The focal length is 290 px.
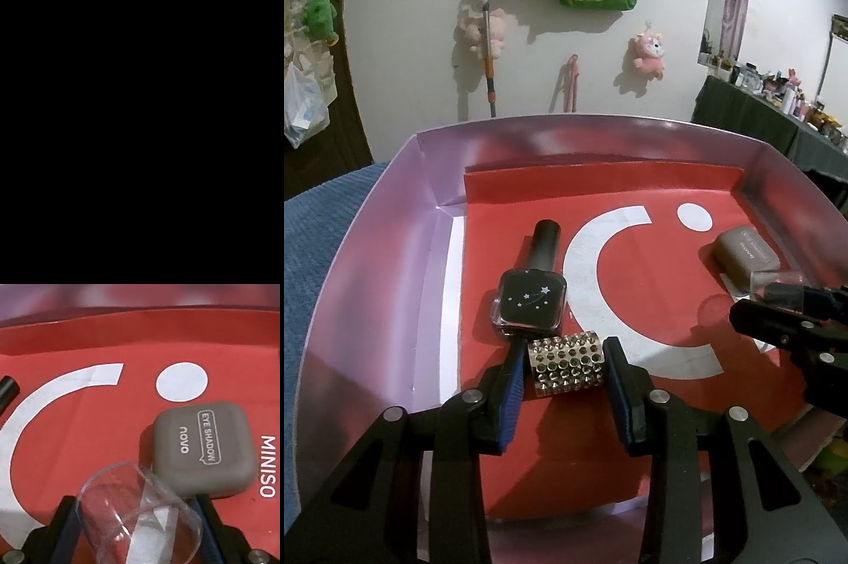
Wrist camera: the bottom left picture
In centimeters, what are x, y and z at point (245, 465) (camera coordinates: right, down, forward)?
(4.6, 1.8, 12.0)

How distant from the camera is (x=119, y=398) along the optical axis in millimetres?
185

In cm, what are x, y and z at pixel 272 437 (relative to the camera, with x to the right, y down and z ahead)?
(7.0, 0.7, 14.3)

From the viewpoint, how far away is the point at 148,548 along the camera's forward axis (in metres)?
0.118

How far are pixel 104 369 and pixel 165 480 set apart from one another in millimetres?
107

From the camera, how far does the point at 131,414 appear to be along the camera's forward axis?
174 mm

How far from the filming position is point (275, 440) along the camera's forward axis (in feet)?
0.464

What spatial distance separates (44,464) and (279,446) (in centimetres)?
13.2

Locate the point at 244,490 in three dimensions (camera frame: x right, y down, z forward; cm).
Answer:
(4.8, 3.0, 12.5)

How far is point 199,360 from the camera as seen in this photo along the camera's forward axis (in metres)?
0.187

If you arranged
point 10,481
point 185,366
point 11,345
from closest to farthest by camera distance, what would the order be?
1. point 10,481
2. point 185,366
3. point 11,345

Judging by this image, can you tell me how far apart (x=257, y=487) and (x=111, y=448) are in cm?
8.2

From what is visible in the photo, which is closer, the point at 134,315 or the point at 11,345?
the point at 134,315

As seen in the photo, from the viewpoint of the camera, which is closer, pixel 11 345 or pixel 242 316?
pixel 242 316

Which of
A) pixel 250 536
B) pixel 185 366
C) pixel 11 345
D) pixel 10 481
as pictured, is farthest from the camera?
pixel 11 345

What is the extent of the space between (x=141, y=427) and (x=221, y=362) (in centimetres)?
6.8

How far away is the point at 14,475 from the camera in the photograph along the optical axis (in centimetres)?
16.3

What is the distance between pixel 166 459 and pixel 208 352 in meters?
0.093

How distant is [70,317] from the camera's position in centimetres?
20.5

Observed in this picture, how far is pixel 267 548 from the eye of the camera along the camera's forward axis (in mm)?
110

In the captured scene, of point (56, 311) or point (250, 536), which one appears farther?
point (56, 311)

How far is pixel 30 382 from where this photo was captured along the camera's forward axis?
0.212m

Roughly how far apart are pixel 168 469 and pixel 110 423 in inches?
2.34
